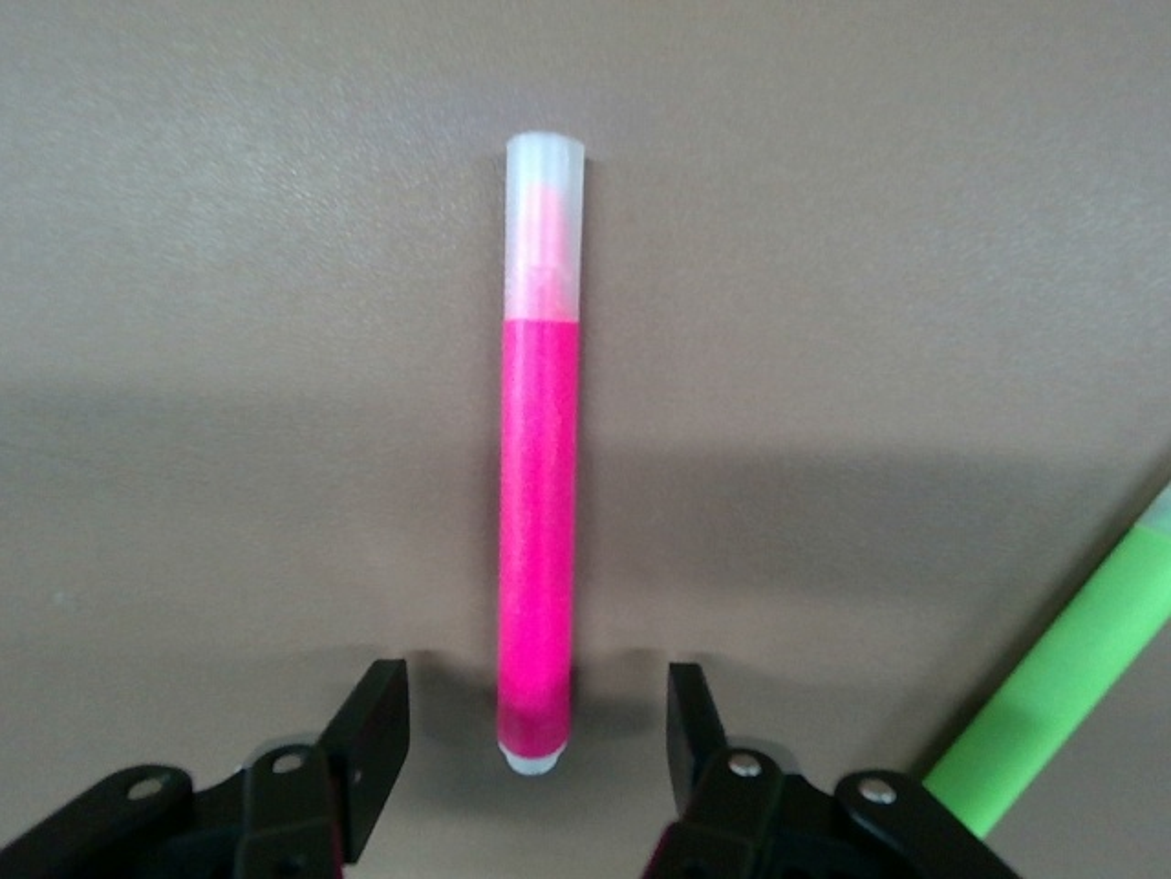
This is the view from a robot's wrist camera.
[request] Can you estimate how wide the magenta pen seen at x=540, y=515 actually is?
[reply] 1.6 centimetres wide.
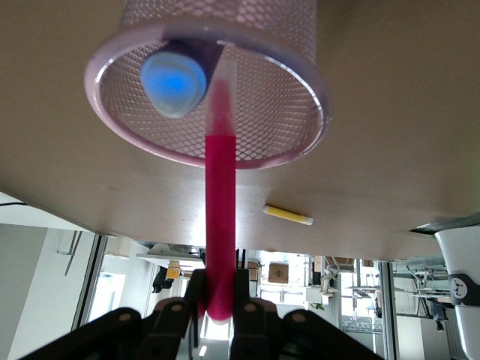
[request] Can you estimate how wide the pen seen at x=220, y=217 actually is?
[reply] 1.3 centimetres wide.
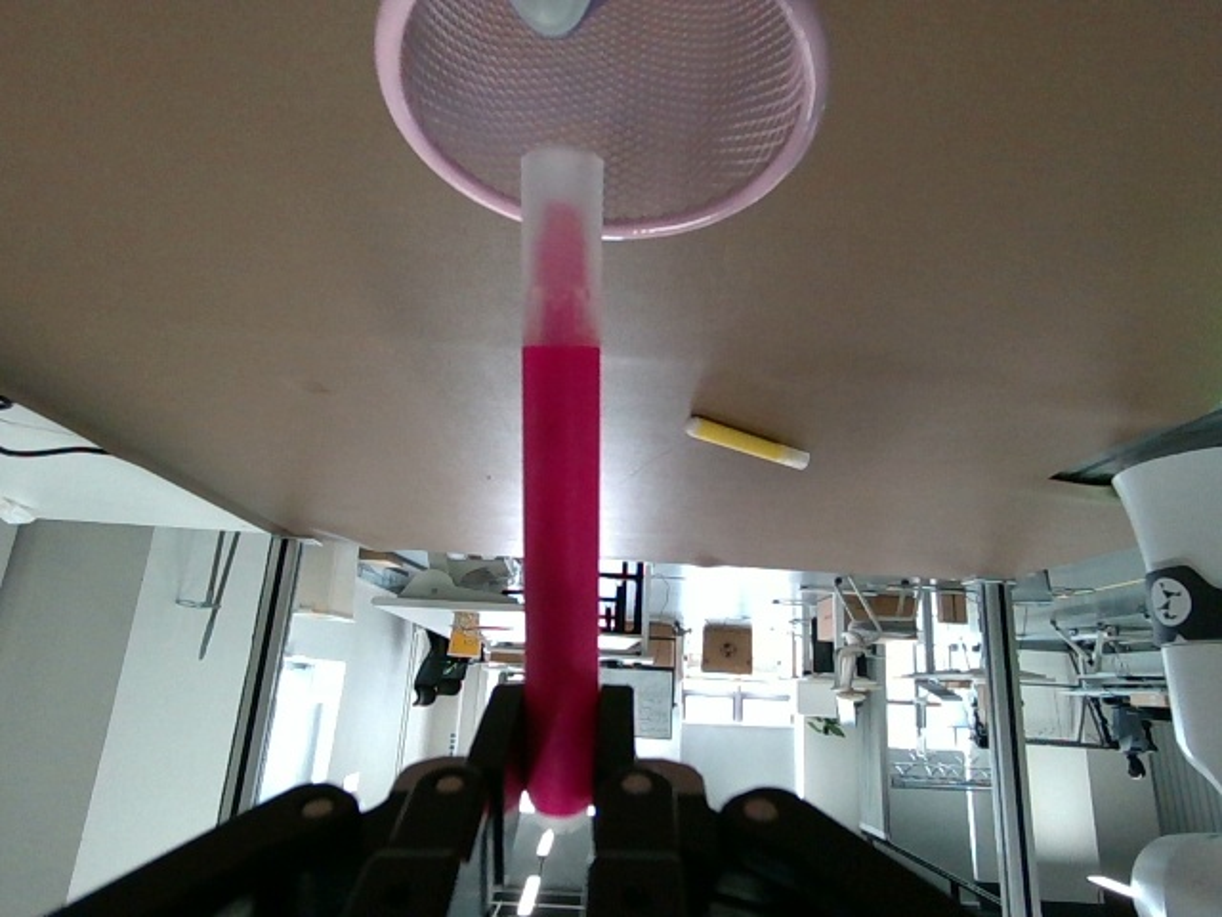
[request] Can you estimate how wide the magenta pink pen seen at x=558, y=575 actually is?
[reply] 1.3 centimetres wide.
